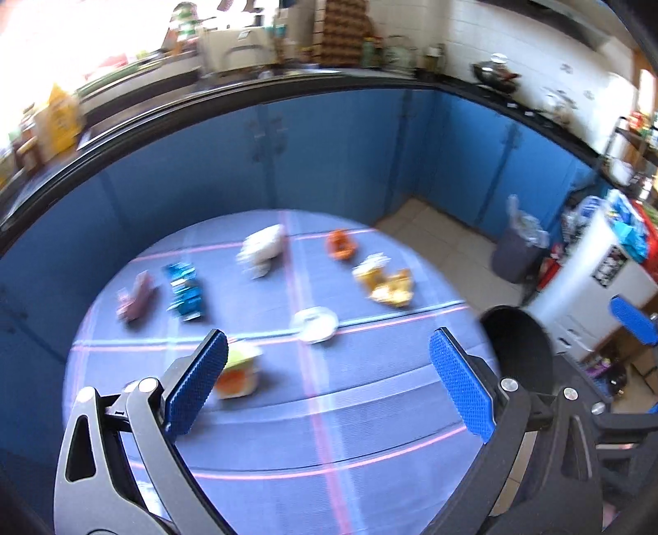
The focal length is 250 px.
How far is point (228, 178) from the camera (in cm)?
52.4
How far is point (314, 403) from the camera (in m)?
0.223
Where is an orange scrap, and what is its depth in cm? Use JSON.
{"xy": [341, 244], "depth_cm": 36.0}
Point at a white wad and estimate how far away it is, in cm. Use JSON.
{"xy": [263, 247], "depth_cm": 32.5}
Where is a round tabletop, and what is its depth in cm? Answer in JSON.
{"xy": [288, 412], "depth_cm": 21.6}
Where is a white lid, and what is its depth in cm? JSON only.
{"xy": [316, 324], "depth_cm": 28.1}
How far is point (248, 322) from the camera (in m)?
0.281
